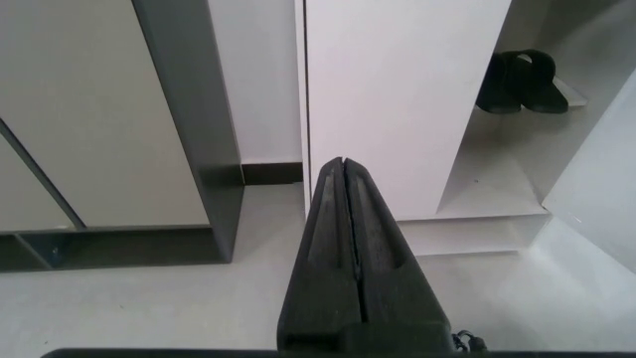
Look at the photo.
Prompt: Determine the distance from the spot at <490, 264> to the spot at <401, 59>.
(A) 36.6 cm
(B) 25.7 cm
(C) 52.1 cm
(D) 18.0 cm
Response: (C) 52.1 cm

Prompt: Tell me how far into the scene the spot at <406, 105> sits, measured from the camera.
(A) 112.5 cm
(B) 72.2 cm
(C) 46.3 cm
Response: (C) 46.3 cm

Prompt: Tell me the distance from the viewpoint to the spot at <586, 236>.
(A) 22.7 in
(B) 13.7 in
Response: (A) 22.7 in

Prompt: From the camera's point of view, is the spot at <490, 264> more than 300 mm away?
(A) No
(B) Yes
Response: (B) Yes

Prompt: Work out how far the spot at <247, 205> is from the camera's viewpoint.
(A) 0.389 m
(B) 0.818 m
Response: (B) 0.818 m

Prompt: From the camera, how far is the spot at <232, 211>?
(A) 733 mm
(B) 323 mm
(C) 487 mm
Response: (A) 733 mm

